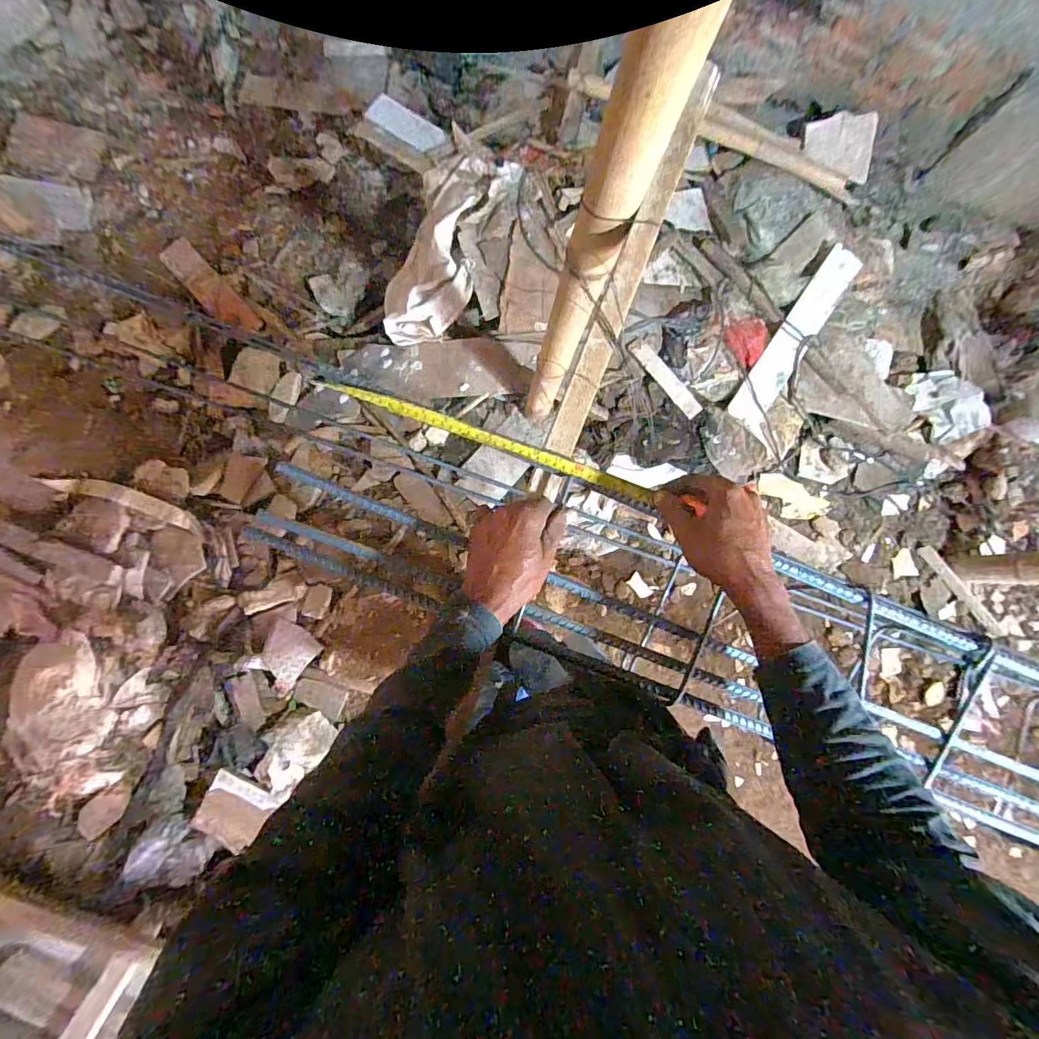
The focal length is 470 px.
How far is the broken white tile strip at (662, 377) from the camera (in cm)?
132.2
